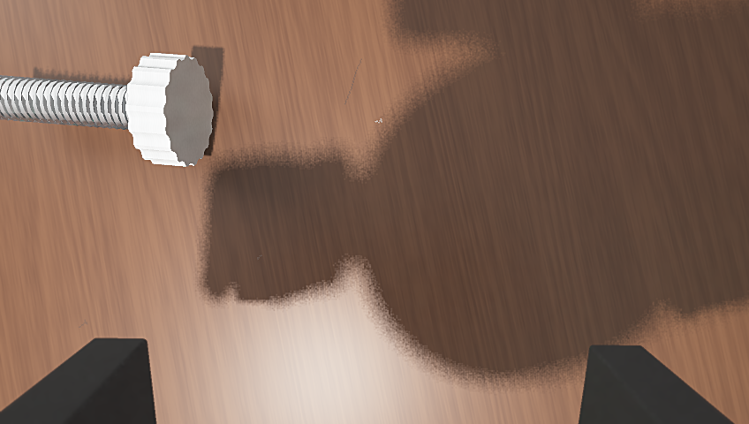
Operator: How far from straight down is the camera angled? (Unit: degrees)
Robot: Roughly 3 deg
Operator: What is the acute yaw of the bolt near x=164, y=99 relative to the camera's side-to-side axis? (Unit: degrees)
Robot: Roughly 5 deg
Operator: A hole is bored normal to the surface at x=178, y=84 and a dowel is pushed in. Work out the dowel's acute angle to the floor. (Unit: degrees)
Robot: Roughly 0 deg
